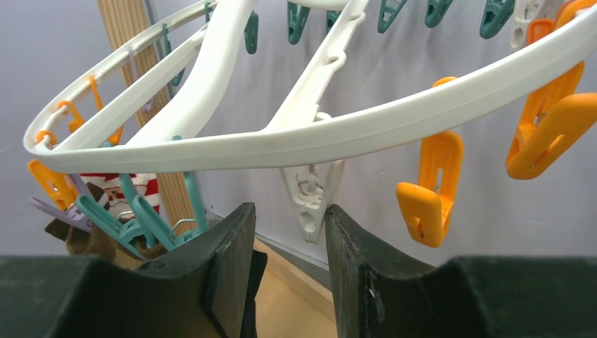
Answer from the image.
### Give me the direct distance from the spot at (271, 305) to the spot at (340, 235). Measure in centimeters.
48.4 centimeters.

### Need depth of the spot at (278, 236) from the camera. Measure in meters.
0.690 meters.

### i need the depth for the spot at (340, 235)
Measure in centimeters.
10.3 centimeters.

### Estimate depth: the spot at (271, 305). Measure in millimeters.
534 millimeters.

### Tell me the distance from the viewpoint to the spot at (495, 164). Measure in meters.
0.374 meters.

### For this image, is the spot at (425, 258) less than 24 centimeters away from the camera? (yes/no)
No.

